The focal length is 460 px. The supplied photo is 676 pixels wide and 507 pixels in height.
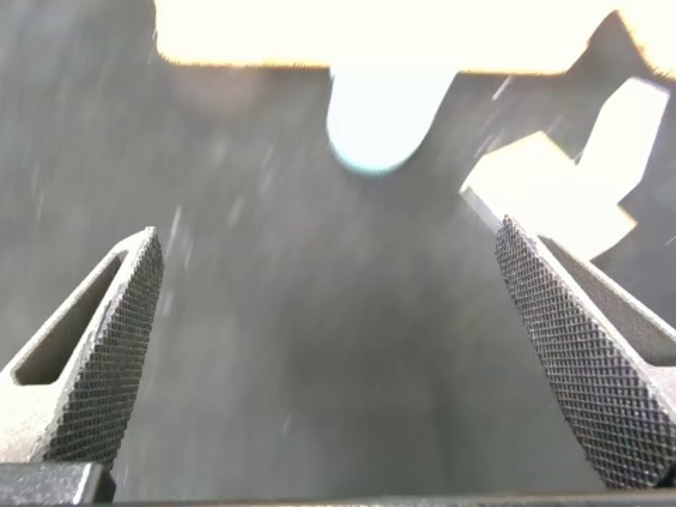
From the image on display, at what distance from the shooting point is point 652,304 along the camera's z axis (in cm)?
34.1

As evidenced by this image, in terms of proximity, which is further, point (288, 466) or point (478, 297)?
point (478, 297)

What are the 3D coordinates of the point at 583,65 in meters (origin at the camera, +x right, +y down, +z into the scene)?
(0.239, -0.184, 0.468)

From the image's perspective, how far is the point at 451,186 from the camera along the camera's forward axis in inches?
14.41

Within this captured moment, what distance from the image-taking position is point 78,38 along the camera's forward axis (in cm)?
38.2

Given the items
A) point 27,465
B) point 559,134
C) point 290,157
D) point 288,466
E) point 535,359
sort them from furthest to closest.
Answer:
point 559,134 → point 290,157 → point 535,359 → point 288,466 → point 27,465

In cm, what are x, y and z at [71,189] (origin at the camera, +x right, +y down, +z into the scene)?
(-19.2, -4.6, 30.9)

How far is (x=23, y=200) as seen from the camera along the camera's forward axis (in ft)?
0.978

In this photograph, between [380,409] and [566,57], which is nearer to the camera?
[380,409]

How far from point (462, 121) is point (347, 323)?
0.217 meters

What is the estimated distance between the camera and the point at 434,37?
402mm

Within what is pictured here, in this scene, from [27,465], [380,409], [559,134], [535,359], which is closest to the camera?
[27,465]

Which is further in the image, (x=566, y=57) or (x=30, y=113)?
(x=566, y=57)

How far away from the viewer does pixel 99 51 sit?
1.242 ft

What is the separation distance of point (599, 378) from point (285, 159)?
0.972ft

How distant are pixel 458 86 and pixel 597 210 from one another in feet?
0.533

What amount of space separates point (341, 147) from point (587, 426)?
293 millimetres

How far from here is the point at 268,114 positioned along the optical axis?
1.226 ft

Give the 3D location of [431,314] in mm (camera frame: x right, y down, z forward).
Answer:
(61, 40, 308)

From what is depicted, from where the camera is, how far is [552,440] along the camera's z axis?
0.281 metres

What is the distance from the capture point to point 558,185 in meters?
0.361

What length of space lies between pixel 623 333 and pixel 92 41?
449 millimetres
